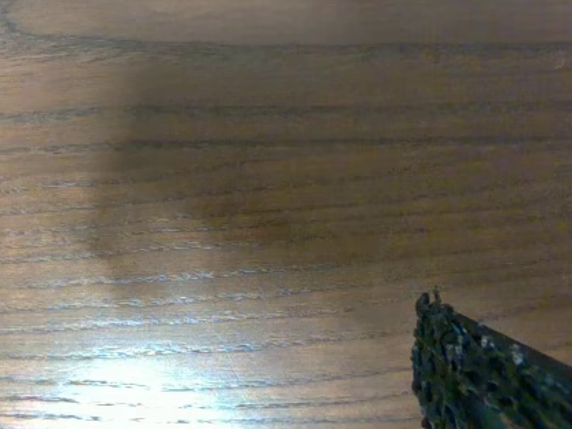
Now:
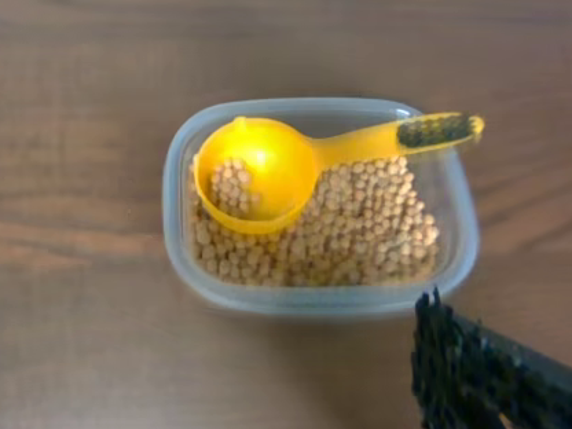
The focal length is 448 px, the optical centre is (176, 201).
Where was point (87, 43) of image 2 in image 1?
[74, 166]
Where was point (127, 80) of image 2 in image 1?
[182, 284]
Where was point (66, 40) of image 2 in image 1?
[23, 159]
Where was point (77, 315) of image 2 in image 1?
out of view
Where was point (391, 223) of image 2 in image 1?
out of view
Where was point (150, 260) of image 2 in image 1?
out of view
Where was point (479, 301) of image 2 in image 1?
out of view
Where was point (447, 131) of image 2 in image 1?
out of view
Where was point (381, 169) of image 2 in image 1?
out of view
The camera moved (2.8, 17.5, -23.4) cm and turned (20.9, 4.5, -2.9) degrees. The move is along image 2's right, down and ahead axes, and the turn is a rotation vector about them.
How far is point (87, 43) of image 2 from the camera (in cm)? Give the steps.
Match in image 1: (74, 166)
Lens distortion: small
Without the rotation = (74, 166) rotated by (-20.9, -4.5, 2.9) degrees = (29, 328)
Parallax in y = 328 − 43 = 285 px
Pixels from centre = 328 − 201 = 127 px
Depth = (focal length × move down − pixels from centre × move ahead) / parallax = (448 × 17.5 − 127 × (-23.4)) / 285 = (7840 − (-2971.8)) / 285 = 10811.8 / 285 = 37.9 cm
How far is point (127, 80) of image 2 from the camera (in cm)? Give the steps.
Match in image 1: (182, 284)
Lens distortion: small
Without the rotation = (182, 284) rotated by (-20.9, -4.5, 2.9) degrees = (135, 474)
Parallax in y = 474 − 80 = 394 px
Pixels from centre = 474 − 201 = 273 px
Depth = (focal length × move down − pixels from centre × move ahead) / parallax = (448 × 17.5 − 273 × (-23.4)) / 394 = (7840 − (-6388.2)) / 394 = 14228.2 / 394 = 36.1 cm
